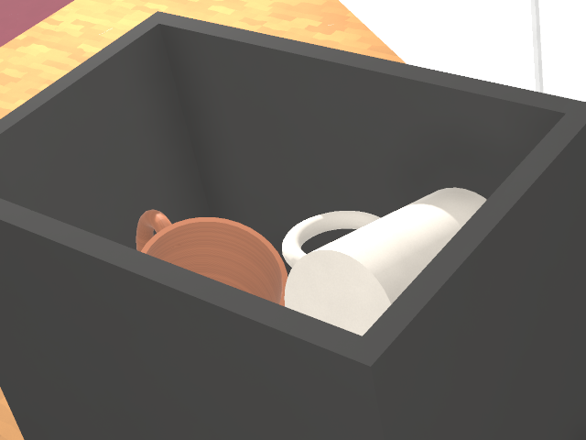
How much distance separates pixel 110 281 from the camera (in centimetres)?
54.1

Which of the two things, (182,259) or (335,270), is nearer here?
(335,270)

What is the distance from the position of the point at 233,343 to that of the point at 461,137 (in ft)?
0.615

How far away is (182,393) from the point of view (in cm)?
56.2

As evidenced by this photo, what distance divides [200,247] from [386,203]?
11.4 centimetres

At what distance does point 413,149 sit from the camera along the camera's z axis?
25.35 inches

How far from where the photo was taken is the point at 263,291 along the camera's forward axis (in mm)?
658

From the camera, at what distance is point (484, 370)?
0.534 m

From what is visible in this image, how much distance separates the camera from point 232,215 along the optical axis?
0.791m

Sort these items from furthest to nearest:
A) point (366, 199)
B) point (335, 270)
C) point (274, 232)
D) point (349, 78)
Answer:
1. point (274, 232)
2. point (366, 199)
3. point (349, 78)
4. point (335, 270)

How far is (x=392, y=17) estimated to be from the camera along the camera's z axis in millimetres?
1060

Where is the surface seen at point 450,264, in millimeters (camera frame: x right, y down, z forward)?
(66, 19, 489)

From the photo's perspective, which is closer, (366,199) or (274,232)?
(366,199)

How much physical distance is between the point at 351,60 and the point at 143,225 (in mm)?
151

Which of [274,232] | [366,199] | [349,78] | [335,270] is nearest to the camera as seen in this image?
[335,270]

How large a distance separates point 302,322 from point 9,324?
0.767 ft

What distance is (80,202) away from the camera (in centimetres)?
70.5

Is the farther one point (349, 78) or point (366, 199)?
point (366, 199)

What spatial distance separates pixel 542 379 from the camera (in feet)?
1.948

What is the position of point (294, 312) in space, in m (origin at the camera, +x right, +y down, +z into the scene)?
(0.001, 0.038, 0.482)

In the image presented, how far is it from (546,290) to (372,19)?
0.595 meters

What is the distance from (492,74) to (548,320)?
353 millimetres

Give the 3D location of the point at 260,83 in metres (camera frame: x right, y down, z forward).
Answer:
(-0.019, -0.081, 0.692)
